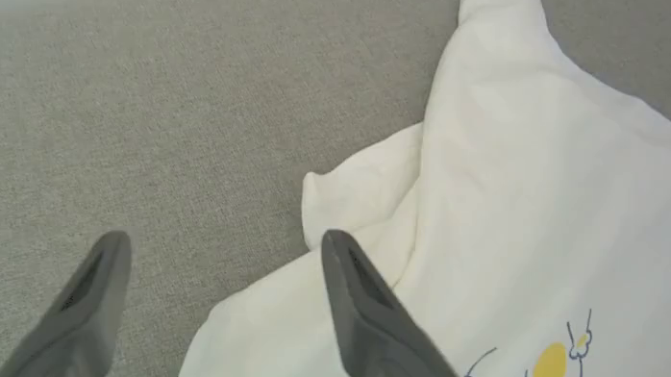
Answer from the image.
<question>Is the point at (280,285) nearer the camera than the garment near (544,225) is?</question>
<answer>yes</answer>
<question>Check: the point at (95,125) nearer than 600 mm to camera?</question>
<answer>yes</answer>
<question>Is the point at (247,347) at less than 400 mm from the camera?</question>
<answer>yes</answer>
<question>Find the depth of the point at (39,143). [millimetres]</question>
<answer>250</answer>
